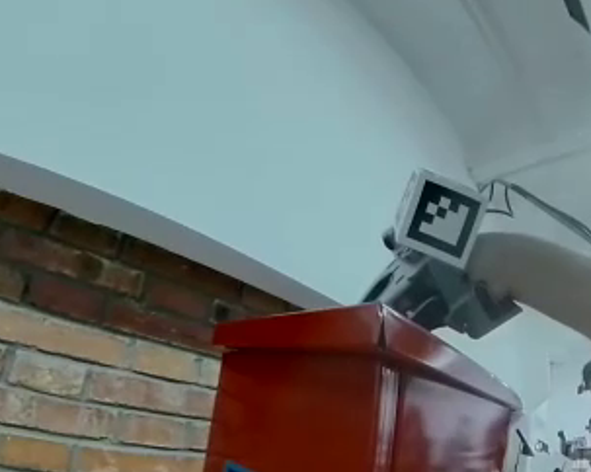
**Question:** Which has the larger distance to the camera, the box seen at column 344, row 402 or the surface at column 476, row 102?
**Answer:** the surface at column 476, row 102

**Question:** the camera and the surface at column 170, row 147 less than 50 centimetres apart? Write 1 for yes and 0 for no.
**Answer:** 1

**Question:** Check which of the surface at column 112, row 377 and the surface at column 354, row 385 is farther from the camera.
**Answer:** the surface at column 112, row 377

**Question:** Between the box seen at column 344, row 402 and the surface at column 39, row 274, what's the distance?
**Answer:** 45.2 centimetres

**Question:** Estimate the true distance between the surface at column 170, row 147 and the surface at column 10, row 361.
**Answer:** 38.5 centimetres

**Question:** The surface at column 39, row 274 and the surface at column 203, row 108: which of them is farther from the lens?
**Answer:** the surface at column 203, row 108

**Question:** Need depth of the surface at column 10, row 361 from the camera.
**Answer:** 26.3 centimetres

